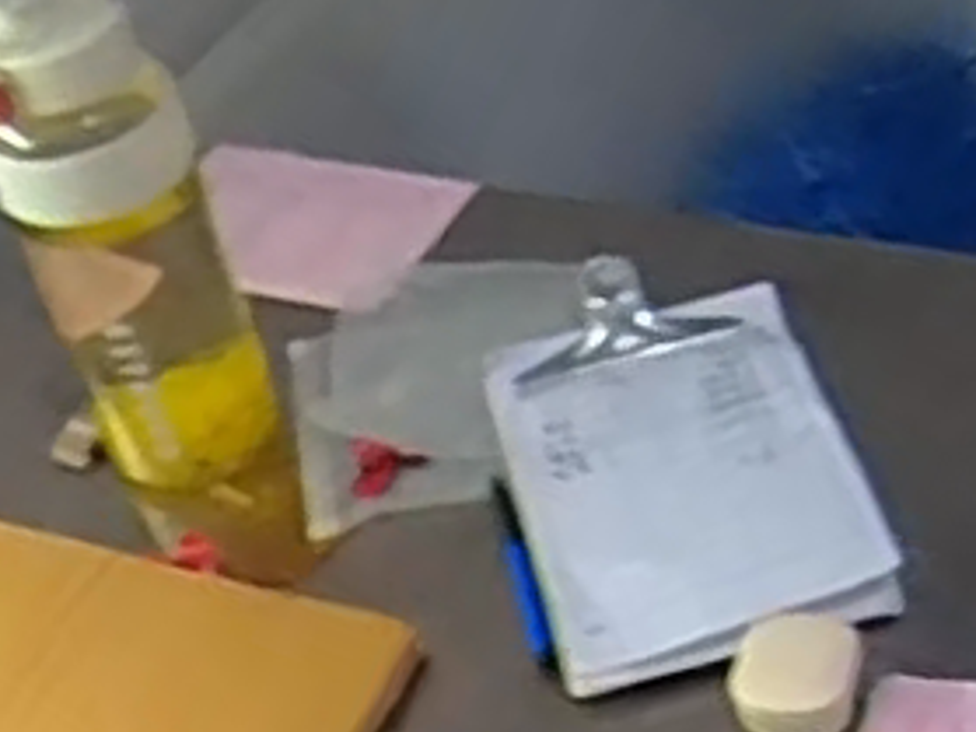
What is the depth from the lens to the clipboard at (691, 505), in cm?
90.5
